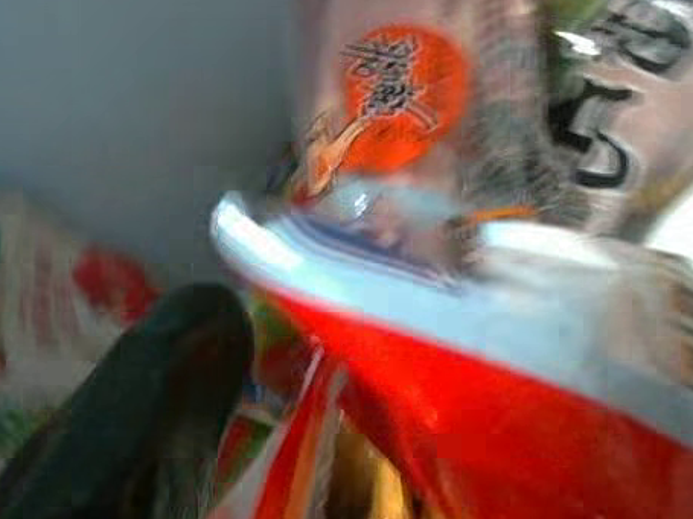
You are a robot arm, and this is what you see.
Prompt: Estimate the camera's range to the surface at (x=44, y=309).
Response: ~16.2 cm

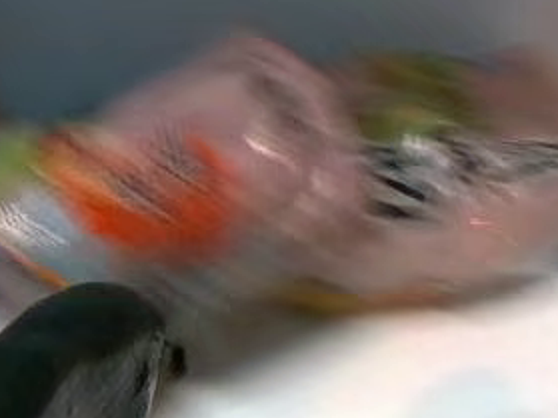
Prompt: Estimate the camera's range to the surface at (x=421, y=221).
Response: ~19.4 cm

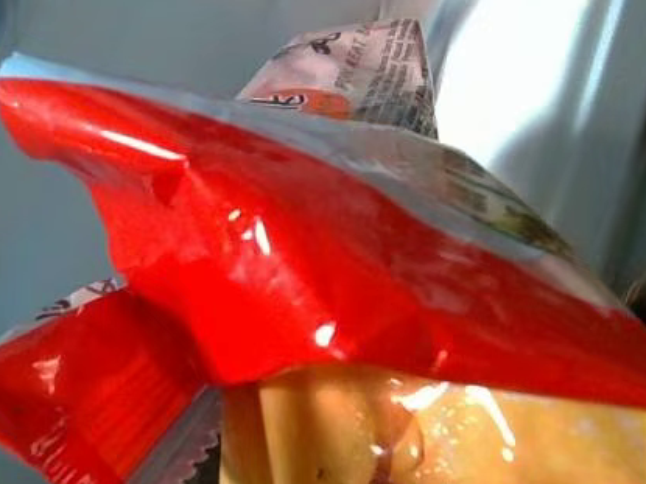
Prompt: Estimate the camera's range to the surface at (x=81, y=375).
Response: ~6.2 cm

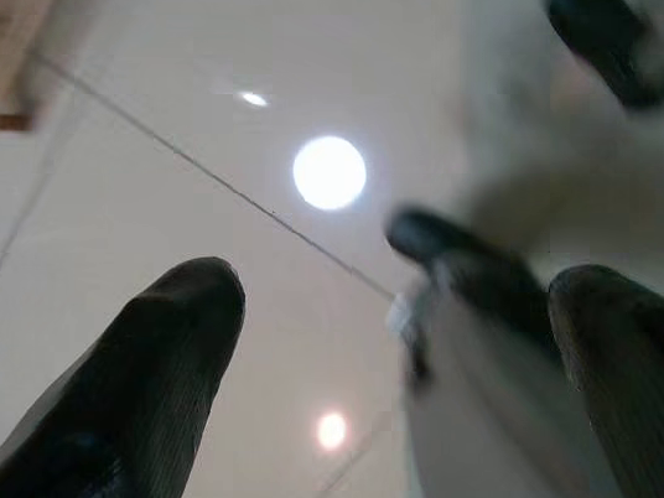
Prompt: Estimate the camera's range to the surface at (x=186, y=413).
Response: ~7.5 cm

